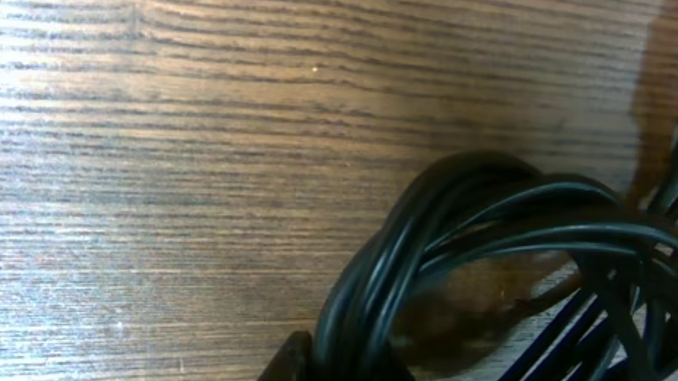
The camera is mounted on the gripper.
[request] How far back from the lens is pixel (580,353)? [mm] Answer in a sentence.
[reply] Along the camera's viewing axis, pixel (580,353) is 131 mm out.
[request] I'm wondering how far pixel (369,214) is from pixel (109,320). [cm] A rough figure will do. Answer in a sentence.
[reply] Pixel (369,214) lies at a distance from pixel (109,320) of about 7 cm.
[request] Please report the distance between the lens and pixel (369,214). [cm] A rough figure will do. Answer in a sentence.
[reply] Looking through the camera, pixel (369,214) is about 12 cm away.
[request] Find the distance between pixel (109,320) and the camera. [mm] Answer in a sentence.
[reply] The camera is separated from pixel (109,320) by 116 mm.
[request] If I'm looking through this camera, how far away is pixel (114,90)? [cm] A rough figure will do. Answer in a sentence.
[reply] From the viewpoint of this photo, pixel (114,90) is 10 cm away.
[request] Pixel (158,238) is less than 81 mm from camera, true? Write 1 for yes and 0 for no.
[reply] 0
